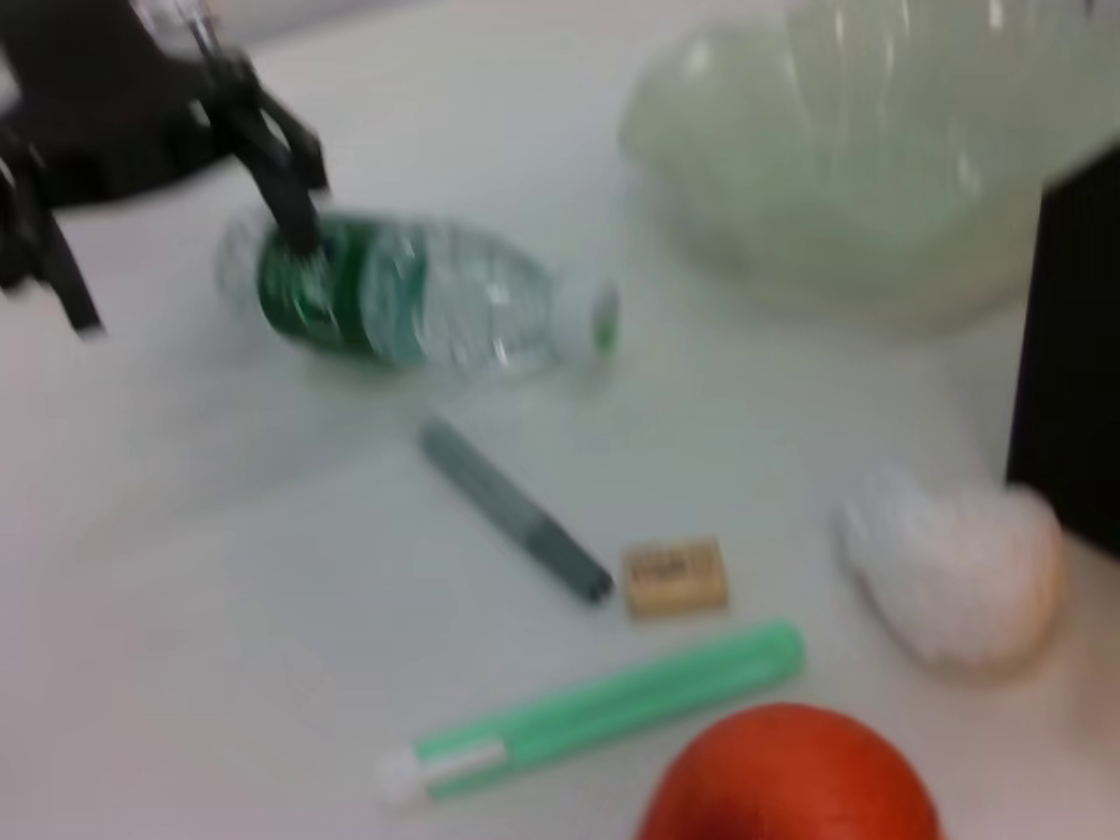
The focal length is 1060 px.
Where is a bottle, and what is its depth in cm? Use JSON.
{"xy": [398, 293], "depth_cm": 42.3}
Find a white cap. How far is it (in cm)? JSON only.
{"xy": [585, 307], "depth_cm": 40.3}
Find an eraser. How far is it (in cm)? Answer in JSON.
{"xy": [674, 578], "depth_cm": 33.4}
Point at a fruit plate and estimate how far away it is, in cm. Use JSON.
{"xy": [858, 149], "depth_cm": 53.2}
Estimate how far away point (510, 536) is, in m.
0.371
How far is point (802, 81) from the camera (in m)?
0.536
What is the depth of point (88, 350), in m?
0.512
